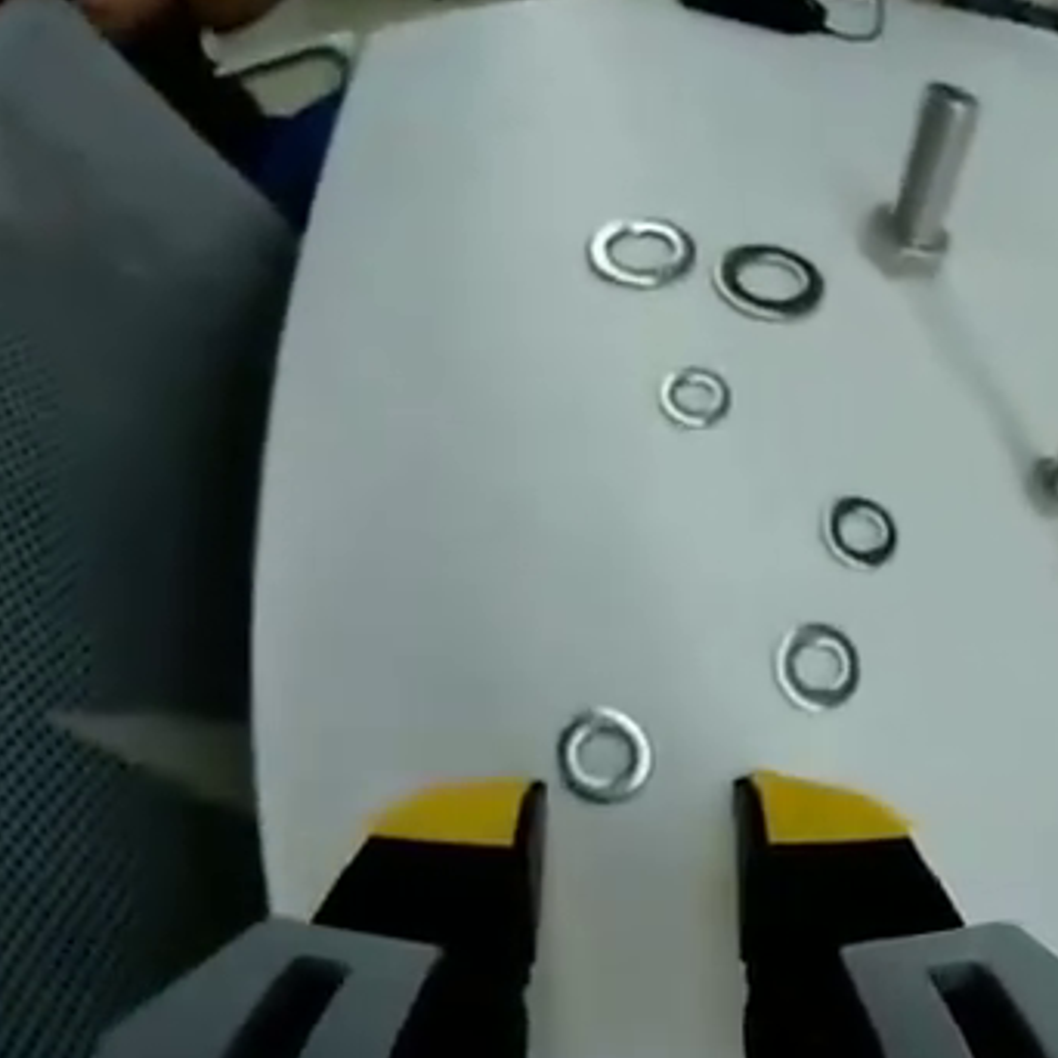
- Grasp planning: width of the small washer at (601, 750)?
(a) 3.7 in
(b) 0.8 in
(c) 0.3 in
(d) 1.7 in
- (b)
- If you measured straight from the small washer at (601, 750) to the worktop at (468, 546) with a ruler, what would you get?
(a) 0.6 in
(b) 2.3 in
(c) 1.2 in
- (b)
- Of the small washer at (601, 750) and the worktop at (468, 546), which sits deeper in the scene?
(a) the small washer
(b) the worktop
- (b)
